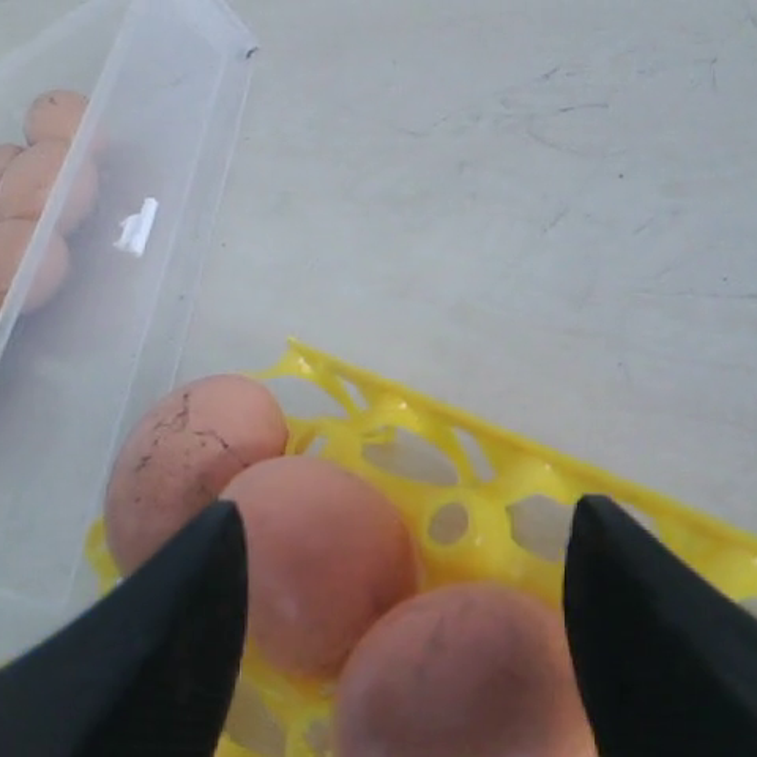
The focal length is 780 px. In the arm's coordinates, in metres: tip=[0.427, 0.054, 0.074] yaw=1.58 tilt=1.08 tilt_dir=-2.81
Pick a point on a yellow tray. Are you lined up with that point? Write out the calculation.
Yellow tray: pixel (723, 555)
Spot straight below the gripper: (476, 605)
Offset right in the image ≈ 0.037 m
Offset up in the image ≈ 0.020 m
Image right, in the arm's axes = (cos(yaw), sin(yaw)) = (cos(1.58), sin(1.58)) = (-0.009, 1.000)
Image up, in the arm's axes = (-sin(yaw), cos(yaw)) = (-1.000, -0.009)
Move = offset right * image right + offset up * image up = 0.037 * (-0.009, 1.000) + 0.020 * (-1.000, -0.009) = (-0.020, 0.037) m
New position = tip + move = (0.427, 0.054) + (-0.020, 0.037) = (0.407, 0.091) m
Distance to move = sqrt((-0.020)^2 + 0.037^2) = 0.042 m
Lined up (within 0.02 m)? 0.042 >= 0.02, so no
